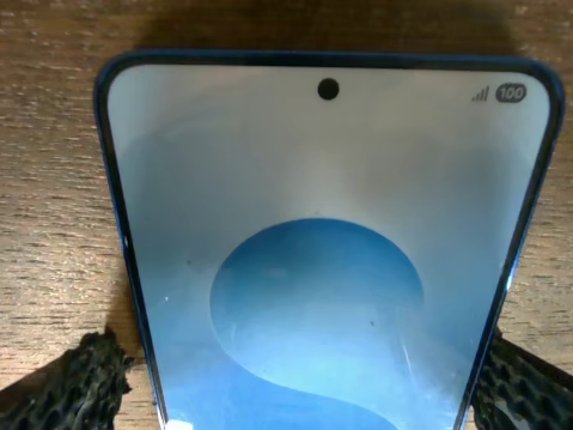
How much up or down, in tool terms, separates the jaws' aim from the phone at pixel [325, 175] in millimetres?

up 49

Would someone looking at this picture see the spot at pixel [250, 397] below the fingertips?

yes

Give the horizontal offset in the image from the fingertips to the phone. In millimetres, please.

right 6

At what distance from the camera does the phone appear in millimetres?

67

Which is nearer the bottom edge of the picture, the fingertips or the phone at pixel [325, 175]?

the fingertips

